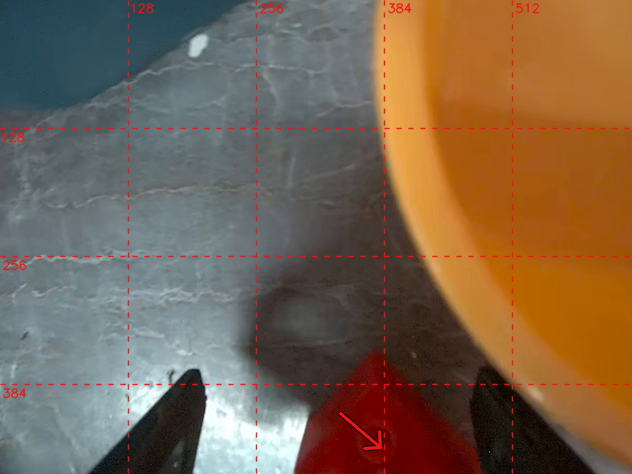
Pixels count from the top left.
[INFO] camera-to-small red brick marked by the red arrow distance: 8.2cm
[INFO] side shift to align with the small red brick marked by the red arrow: 1.2cm right
